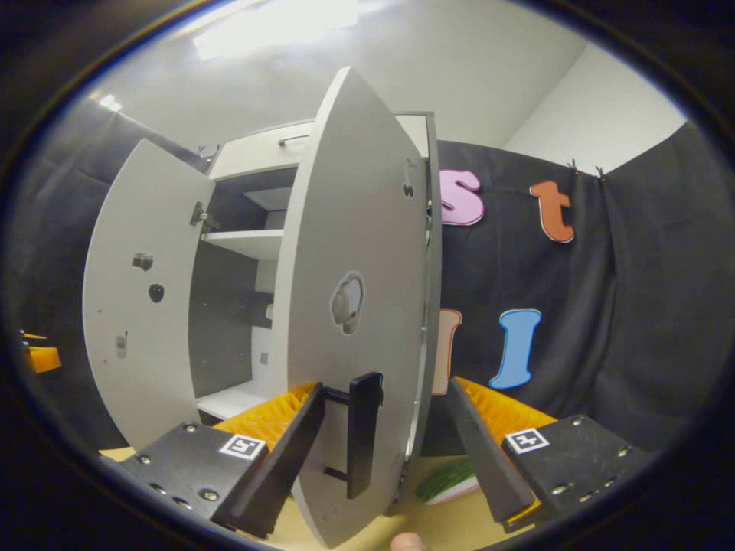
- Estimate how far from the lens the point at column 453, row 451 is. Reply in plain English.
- It's 678 millimeters away.
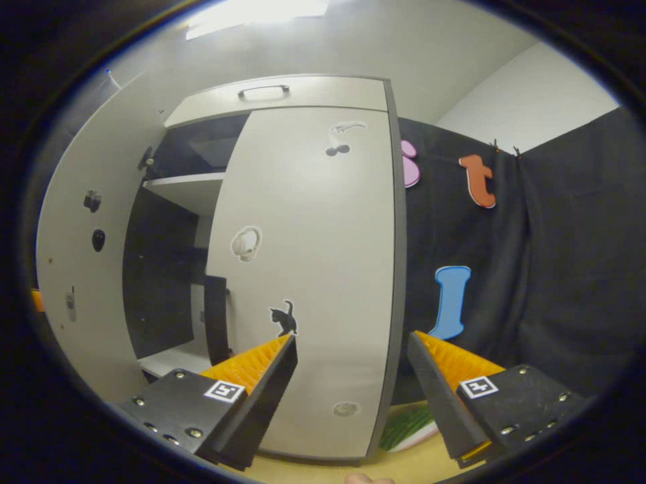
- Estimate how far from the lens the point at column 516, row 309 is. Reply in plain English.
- It's 592 millimeters away.
